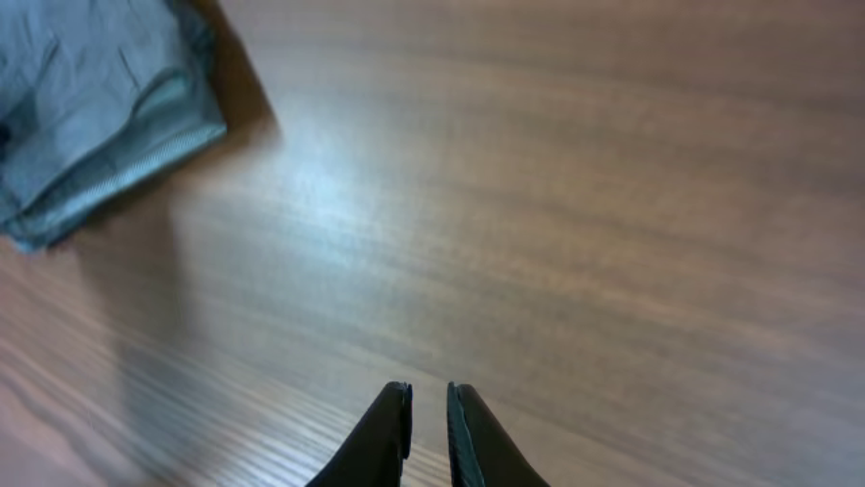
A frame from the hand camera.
To aim at the blue cloth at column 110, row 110, where should the TCP go, across and up or down (mm)?
left 254 millimeters, up 23 millimeters
